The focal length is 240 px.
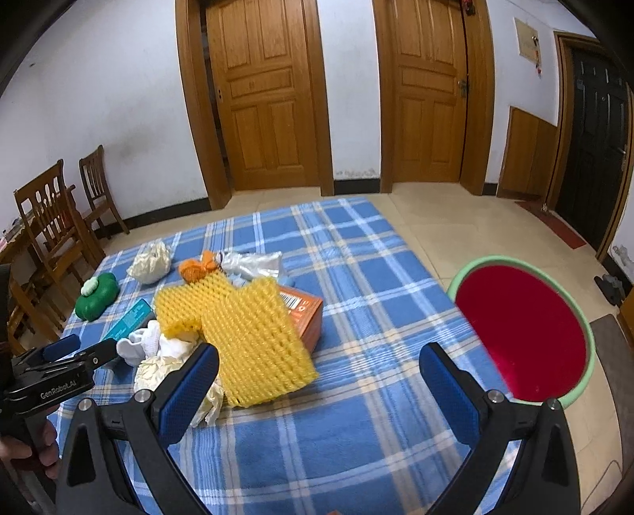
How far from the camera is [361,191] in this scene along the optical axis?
175.2 cm

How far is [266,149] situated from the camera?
1769mm

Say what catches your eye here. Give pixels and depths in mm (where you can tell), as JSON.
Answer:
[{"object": "yellow foam net", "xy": [253, 344]}, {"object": "trash-strewn tabletop", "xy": [357, 436], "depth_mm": 142}]

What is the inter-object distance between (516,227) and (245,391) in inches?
77.27

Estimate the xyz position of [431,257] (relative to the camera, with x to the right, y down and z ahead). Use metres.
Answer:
(0.581, -0.092, 1.152)

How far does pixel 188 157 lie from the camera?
1500mm

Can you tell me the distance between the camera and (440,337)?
19.5 cm

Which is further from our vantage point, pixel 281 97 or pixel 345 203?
pixel 281 97

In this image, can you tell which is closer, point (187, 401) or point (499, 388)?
point (187, 401)

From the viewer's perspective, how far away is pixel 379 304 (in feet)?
0.768

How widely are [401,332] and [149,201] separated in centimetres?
226.4

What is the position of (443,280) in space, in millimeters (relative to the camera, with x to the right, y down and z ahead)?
(582, 23, 1022)

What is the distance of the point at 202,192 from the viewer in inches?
67.68

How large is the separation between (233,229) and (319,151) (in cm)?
141.9

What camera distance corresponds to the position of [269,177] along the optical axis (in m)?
1.928

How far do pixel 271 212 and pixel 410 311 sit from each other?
0.956 feet

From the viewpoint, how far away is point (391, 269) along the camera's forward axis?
27.1 centimetres

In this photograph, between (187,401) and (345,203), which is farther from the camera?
(345,203)
